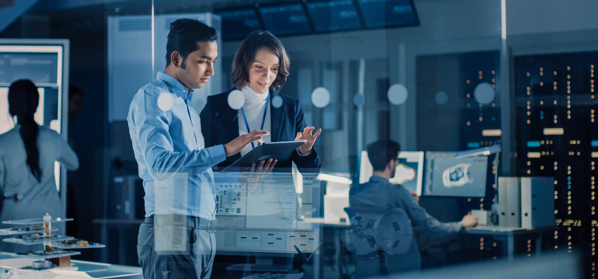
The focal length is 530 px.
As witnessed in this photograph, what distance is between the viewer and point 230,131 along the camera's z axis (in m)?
2.52

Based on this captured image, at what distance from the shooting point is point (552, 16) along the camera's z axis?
10.9ft

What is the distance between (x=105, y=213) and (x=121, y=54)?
1.64 m

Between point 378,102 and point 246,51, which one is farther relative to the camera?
point 378,102

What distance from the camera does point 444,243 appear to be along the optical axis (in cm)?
348

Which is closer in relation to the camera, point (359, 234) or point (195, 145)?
point (195, 145)

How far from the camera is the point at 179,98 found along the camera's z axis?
242 cm

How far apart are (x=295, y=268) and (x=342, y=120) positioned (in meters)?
1.93

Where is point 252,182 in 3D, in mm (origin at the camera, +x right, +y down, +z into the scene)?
(-220, 204, 2504)

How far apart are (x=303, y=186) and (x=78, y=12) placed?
4.52 meters

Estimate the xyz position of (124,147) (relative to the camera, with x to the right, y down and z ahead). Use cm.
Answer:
(-102, 4, 309)

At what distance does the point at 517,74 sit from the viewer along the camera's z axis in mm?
3506

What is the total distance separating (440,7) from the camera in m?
4.15

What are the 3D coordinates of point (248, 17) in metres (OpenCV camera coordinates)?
(-0.39, -0.95, 4.13)

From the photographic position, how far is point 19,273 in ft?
8.02

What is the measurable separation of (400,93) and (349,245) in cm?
214

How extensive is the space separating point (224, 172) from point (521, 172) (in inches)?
78.1

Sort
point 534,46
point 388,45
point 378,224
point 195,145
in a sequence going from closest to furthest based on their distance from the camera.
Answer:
point 195,145 → point 378,224 → point 534,46 → point 388,45

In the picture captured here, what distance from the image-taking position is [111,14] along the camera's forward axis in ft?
18.4

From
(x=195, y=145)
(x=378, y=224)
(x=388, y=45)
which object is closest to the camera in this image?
(x=195, y=145)

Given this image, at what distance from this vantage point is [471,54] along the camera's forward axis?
4035 millimetres

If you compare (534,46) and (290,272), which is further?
(534,46)

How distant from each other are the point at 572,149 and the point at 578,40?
0.67 m
